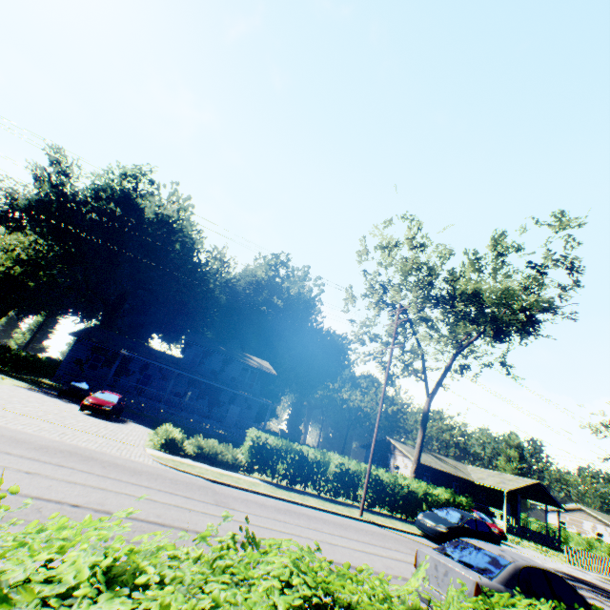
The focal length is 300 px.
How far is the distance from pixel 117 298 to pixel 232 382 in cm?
2618

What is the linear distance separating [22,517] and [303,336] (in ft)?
189

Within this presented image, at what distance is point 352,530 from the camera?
11930mm

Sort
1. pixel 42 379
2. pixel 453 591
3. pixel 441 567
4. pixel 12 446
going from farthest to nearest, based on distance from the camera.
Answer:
pixel 42 379
pixel 12 446
pixel 441 567
pixel 453 591

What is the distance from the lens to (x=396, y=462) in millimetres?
40875

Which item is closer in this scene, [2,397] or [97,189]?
[2,397]

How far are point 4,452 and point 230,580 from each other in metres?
10.0

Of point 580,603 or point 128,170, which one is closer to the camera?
point 580,603

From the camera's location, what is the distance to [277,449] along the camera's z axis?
677 inches

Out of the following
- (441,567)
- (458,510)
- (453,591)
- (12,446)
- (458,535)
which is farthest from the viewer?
(458,510)

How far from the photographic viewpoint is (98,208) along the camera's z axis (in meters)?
45.6

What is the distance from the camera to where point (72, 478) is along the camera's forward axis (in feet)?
25.0

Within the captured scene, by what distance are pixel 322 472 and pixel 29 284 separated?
63.1 meters

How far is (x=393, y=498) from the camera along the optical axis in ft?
64.7

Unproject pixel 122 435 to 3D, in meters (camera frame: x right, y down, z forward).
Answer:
(-9.87, 7.04, 16.50)

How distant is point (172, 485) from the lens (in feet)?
32.5

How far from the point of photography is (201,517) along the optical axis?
7.92 meters

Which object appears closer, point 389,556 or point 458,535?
point 389,556

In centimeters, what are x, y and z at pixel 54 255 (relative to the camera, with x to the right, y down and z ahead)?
(-3789, -743, 4619)

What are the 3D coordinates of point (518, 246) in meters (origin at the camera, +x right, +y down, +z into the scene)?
(14.48, -3.98, 20.73)

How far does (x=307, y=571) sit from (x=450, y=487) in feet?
158

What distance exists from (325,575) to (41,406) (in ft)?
71.3

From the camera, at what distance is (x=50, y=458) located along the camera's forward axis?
8570mm
